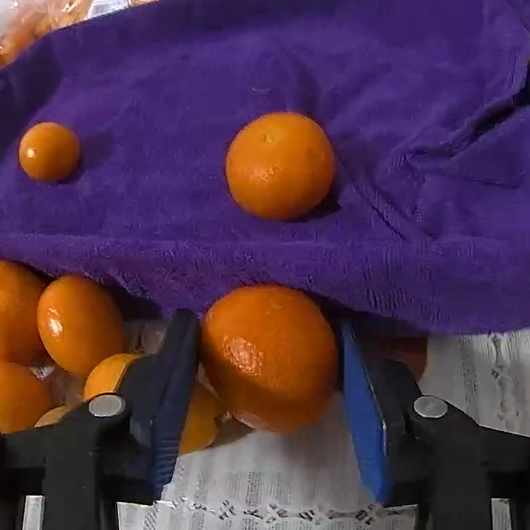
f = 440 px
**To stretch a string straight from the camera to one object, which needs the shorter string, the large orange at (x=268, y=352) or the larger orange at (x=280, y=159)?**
the large orange

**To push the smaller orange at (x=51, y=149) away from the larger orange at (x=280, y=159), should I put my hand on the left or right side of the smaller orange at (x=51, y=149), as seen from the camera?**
right

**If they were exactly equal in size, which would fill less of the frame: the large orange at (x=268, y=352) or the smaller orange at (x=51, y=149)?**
the smaller orange

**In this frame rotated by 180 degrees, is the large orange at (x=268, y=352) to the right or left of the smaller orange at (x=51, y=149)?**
left

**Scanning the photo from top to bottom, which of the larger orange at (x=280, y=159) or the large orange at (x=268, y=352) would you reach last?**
the large orange

